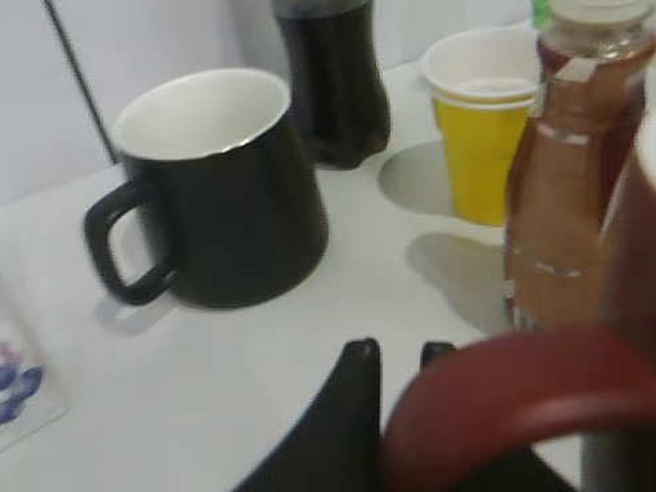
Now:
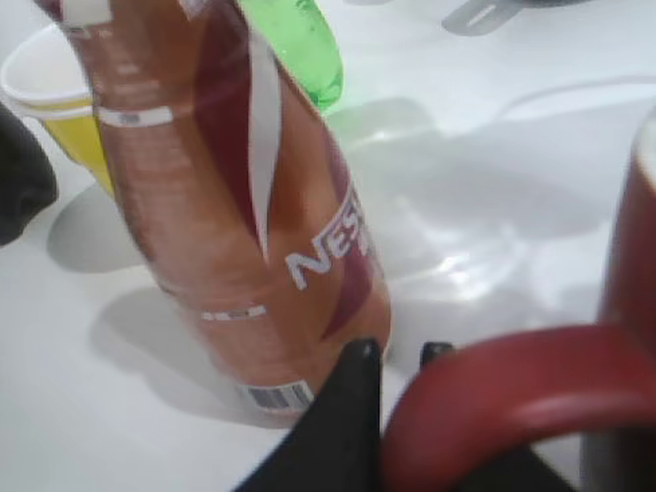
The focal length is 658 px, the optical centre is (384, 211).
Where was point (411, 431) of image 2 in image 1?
on the gripper
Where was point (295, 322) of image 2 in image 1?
[593, 290]
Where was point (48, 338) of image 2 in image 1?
[377, 244]
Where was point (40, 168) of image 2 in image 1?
[384, 122]
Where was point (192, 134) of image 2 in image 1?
[595, 156]
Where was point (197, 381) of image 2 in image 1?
[481, 307]
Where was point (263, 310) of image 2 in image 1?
[578, 274]
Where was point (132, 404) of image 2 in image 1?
[433, 305]
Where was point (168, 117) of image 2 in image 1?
[585, 142]
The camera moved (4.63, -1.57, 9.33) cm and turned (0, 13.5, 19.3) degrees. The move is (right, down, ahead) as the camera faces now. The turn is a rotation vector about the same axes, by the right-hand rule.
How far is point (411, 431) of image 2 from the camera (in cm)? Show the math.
Match in image 1: it moves with the camera, so can't triangulate
Depth ≈ 7.5 cm
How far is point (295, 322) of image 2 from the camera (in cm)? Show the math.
Match in image 1: (593, 290)
Lens distortion: small
Corrected for the turn = (593, 290) rotated by (0, -13.5, -19.3) degrees = (448, 241)
Parallax in x = 448 - 295 = 153 px
Pixels from centre = 448 - 384 = 64 px
Depth = (focal length × move right - pixels from centre × move ahead) / parallax = (658 × 4.63 - 64 × 9.33) / 153 = (3046.54 - 597.12) / 153 = 2449.42 / 153 = 16.0 cm
